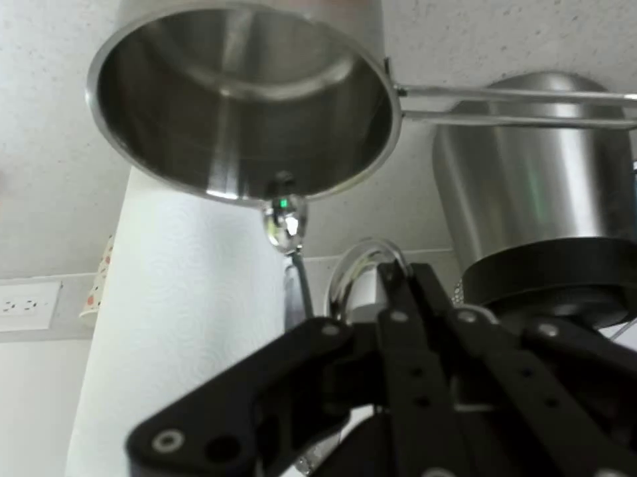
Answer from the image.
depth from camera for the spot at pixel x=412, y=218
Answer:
59.4 cm
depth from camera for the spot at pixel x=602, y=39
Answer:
35.0 cm
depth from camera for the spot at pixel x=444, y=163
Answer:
41.3 cm
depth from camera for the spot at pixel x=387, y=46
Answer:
35.5 cm
